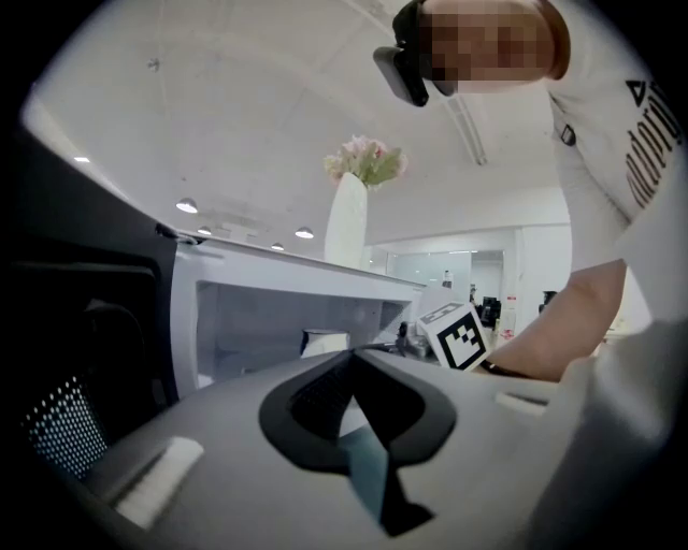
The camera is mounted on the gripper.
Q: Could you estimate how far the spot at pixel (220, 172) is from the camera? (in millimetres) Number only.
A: 3281
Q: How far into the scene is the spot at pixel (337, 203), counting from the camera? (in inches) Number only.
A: 11.3
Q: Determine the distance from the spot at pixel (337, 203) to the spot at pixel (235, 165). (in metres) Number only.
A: 4.767
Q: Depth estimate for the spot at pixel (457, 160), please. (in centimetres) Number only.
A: 242.2
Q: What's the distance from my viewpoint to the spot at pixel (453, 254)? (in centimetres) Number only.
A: 411.8
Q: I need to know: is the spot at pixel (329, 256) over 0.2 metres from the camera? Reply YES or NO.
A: YES.
